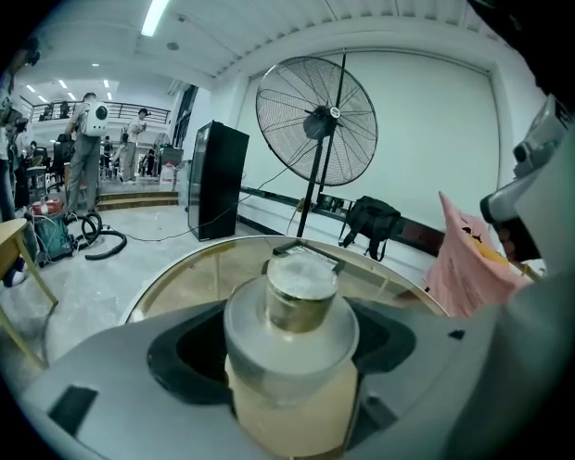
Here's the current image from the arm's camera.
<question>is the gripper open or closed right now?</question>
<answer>it's hard to say for sure, since the gripper's fingers can't be clearly made out in this view.</answer>
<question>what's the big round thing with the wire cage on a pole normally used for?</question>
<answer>it's a fan, used to blow air around and keep people cool.</answer>
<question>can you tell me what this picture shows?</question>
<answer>it's a wide fisheye view of a bright indoor room with a big standing fan, a tall black cabinet-like box, a black bag by the wall, something draped in pink on the right and people in the background on the left, with part of the grey device in the foreground.</answer>
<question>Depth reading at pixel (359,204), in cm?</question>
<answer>120.6 centimetres</answer>
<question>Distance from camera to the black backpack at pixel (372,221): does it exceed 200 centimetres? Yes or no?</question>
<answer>no</answer>
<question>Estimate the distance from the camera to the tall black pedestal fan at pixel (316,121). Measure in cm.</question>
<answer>67.2 centimetres</answer>
